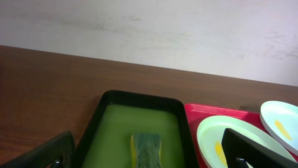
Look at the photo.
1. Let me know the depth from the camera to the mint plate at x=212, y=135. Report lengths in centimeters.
About 33.3 cm.
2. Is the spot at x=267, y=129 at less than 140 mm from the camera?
no
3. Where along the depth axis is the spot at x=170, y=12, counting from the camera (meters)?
Roughly 0.541 m.
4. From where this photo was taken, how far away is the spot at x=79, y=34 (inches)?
22.6 in, roughly.
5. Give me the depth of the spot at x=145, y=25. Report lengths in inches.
That's 22.1 in.
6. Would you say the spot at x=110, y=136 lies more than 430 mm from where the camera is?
no
